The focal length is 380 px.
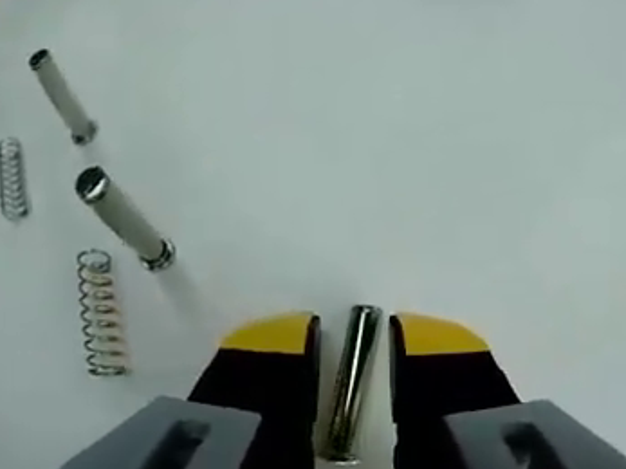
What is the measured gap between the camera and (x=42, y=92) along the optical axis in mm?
204

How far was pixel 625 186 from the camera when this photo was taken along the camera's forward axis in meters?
0.16

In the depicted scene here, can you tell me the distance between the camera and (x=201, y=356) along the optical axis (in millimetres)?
138

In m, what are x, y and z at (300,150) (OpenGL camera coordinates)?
(-0.006, 0.039, -0.177)

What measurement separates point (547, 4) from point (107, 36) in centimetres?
36.3

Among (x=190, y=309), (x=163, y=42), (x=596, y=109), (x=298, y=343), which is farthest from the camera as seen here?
(x=163, y=42)

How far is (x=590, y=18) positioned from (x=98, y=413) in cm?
43.5

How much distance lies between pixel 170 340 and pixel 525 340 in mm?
140

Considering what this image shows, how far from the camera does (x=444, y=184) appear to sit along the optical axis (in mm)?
166

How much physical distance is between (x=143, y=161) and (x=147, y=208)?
0.03 metres

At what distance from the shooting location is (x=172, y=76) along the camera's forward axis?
0.663 feet

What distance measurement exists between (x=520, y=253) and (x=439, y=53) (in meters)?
0.13

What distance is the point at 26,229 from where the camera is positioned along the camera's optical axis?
6.34 inches

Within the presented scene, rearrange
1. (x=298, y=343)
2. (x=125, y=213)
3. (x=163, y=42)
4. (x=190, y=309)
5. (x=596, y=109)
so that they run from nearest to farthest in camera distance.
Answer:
(x=298, y=343) < (x=125, y=213) < (x=190, y=309) < (x=596, y=109) < (x=163, y=42)

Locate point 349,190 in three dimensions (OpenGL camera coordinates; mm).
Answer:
(16, 19, -167)

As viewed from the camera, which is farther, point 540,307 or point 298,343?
point 540,307

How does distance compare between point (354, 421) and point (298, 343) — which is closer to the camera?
point (298, 343)

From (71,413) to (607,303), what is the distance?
0.776ft

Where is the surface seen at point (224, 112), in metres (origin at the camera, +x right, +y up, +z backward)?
(-0.047, 0.062, -0.188)

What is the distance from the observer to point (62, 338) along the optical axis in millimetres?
139

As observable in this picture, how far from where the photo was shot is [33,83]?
0.21 meters

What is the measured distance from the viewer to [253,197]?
6.58 inches

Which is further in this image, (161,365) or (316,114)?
(316,114)
